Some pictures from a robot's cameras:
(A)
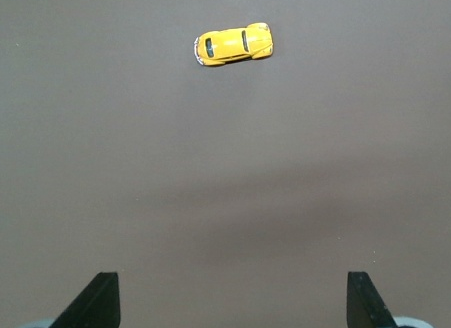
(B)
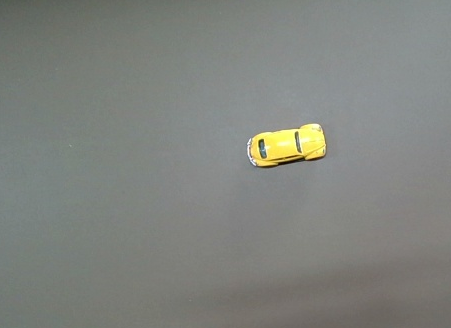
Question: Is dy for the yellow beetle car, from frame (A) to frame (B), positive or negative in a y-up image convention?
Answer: Negative

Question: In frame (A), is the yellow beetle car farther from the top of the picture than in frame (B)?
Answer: No

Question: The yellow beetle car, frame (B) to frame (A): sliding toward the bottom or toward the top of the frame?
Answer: Toward the top

